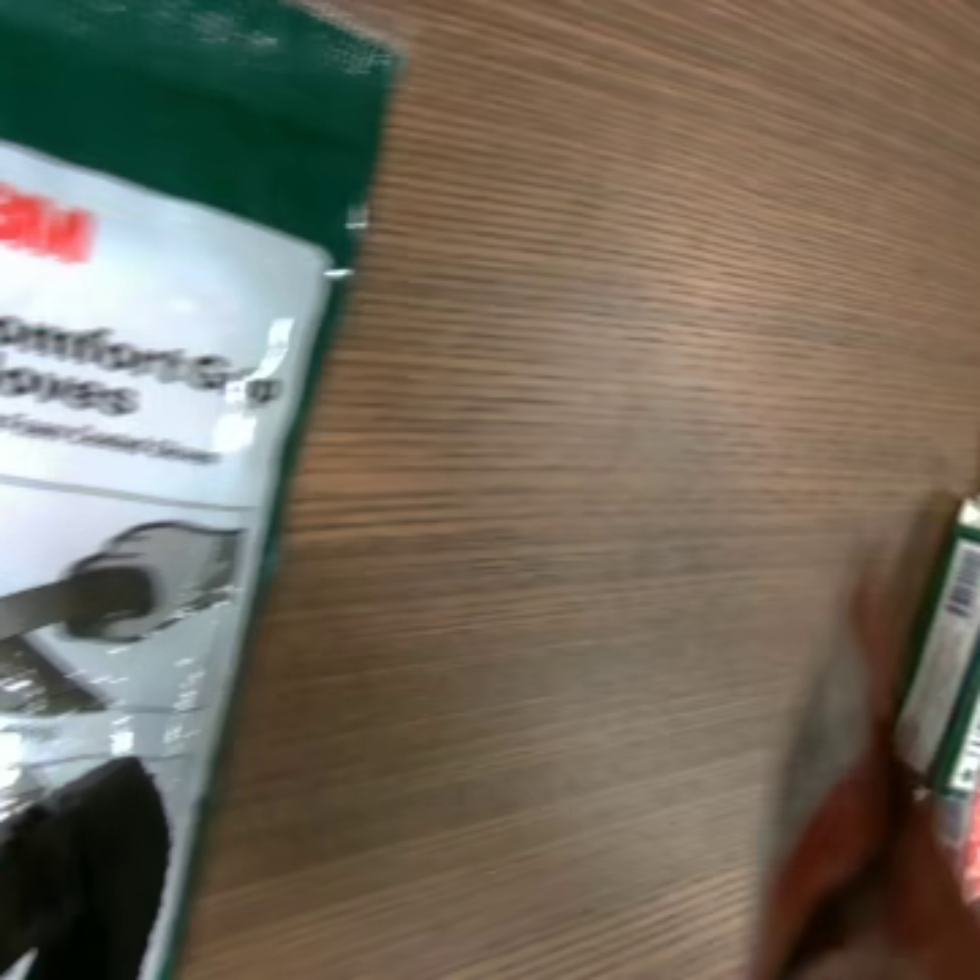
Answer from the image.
Query: Distance of the packet at 42,200 from the gripper fingertips?
A. 32.4cm
B. 11.3cm
C. 19.1cm
Result: B. 11.3cm
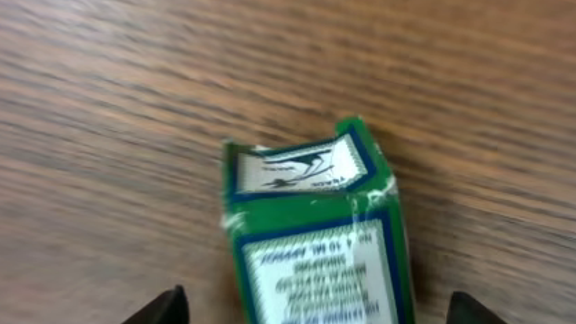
Query: Distance of the green glove package at 313,224 from the gripper fingertips?
A. 34.9cm
B. 7.4cm
C. 16.1cm
D. 3.4cm
Result: D. 3.4cm
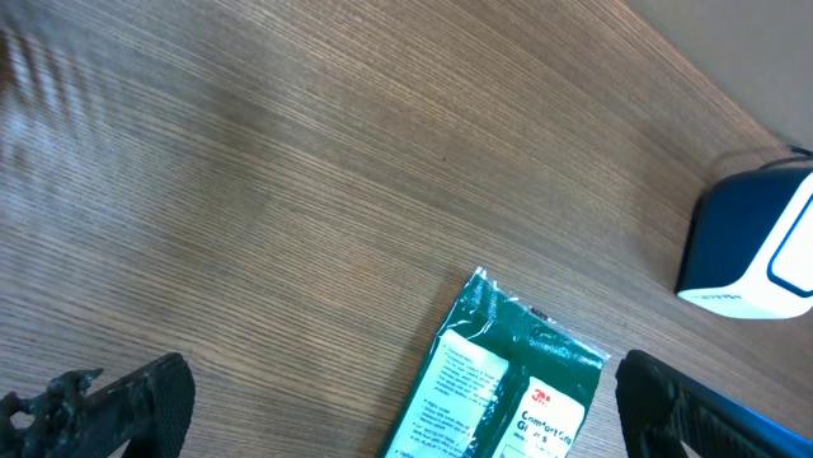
Query: Distance of the packet at 503,388 from the gripper fingertips?
A. 20.4cm
B. 13.6cm
Result: A. 20.4cm
